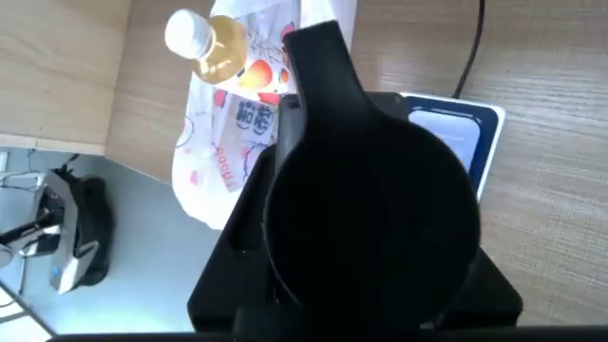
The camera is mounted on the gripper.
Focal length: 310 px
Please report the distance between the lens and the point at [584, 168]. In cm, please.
It's 28 centimeters away.

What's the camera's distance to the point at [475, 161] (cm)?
Approximately 31 centimeters.

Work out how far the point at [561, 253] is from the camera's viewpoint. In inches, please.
I'd estimate 11 inches.

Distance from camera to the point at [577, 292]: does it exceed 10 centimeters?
yes

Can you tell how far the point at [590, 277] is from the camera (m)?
0.27 meters from the camera.

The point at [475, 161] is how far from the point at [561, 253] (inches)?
It's about 4 inches.

